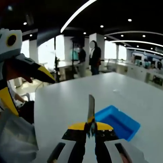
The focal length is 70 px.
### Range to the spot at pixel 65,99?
17.9 inches from the camera.

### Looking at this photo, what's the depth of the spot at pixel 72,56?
Roughly 73.5 inches.

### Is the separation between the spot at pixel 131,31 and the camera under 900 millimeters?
No.

